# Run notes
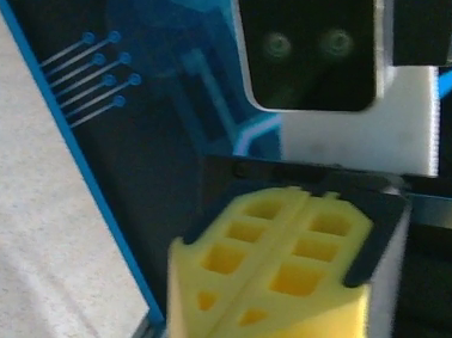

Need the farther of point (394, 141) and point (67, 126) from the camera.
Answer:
I'd go with point (67, 126).
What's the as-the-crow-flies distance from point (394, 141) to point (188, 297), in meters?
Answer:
Straight line: 0.091 m.
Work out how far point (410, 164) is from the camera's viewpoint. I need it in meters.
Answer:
0.157 m.
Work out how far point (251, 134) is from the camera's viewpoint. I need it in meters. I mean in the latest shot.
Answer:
The depth is 0.740 m.
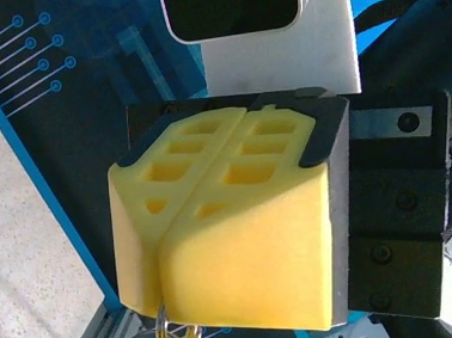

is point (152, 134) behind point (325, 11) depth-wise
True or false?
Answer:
false
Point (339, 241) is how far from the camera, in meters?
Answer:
Looks like 0.106 m.
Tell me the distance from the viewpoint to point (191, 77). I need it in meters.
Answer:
Maybe 0.716 m.
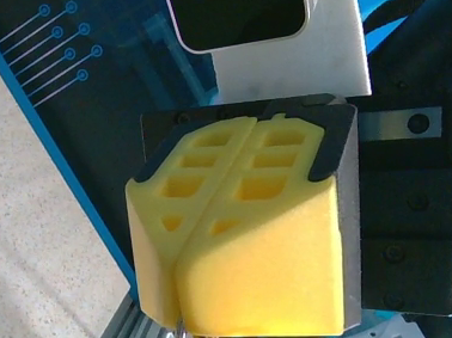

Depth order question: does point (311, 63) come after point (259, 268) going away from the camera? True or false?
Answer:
true
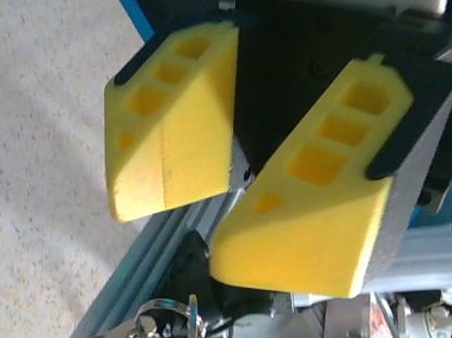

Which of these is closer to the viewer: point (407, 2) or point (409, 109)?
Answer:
Point (409, 109), by the look of it.
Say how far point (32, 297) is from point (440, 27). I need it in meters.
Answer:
Best guess: 0.347 m.
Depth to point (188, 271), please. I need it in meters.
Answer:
Roughly 0.530 m from the viewpoint.
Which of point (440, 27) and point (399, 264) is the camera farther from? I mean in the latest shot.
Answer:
That's point (399, 264).
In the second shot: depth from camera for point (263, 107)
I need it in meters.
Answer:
The depth is 0.130 m.
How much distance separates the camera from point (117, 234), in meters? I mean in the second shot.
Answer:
Looks like 0.093 m.
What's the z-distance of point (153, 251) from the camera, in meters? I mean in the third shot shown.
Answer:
0.086 m.
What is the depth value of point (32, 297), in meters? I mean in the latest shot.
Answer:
It's roughly 0.363 m from the lens.
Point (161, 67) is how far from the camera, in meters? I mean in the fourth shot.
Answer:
Maybe 0.135 m.
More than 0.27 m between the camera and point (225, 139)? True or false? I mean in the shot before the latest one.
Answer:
false
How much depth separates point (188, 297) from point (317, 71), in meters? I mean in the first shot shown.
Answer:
It's 0.044 m farther away.
